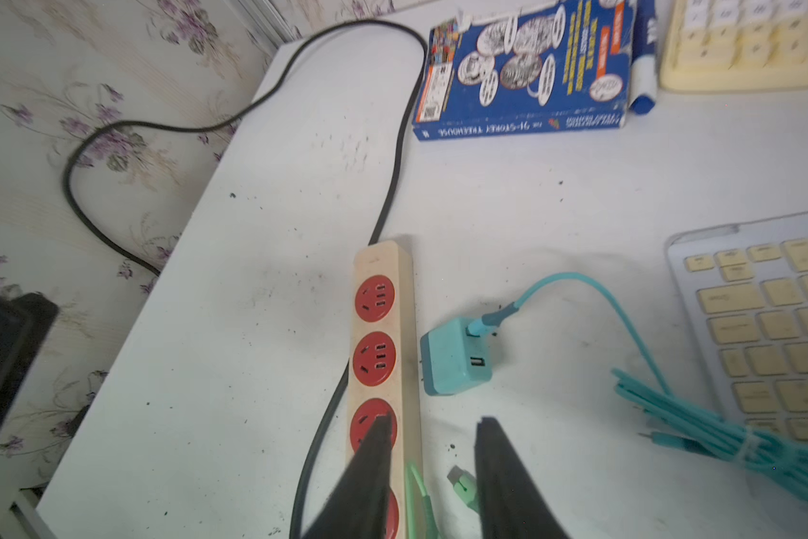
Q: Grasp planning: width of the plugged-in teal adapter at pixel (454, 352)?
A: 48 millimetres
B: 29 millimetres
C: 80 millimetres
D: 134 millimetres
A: A
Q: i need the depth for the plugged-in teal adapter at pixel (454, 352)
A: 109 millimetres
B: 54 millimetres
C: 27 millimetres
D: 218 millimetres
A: D
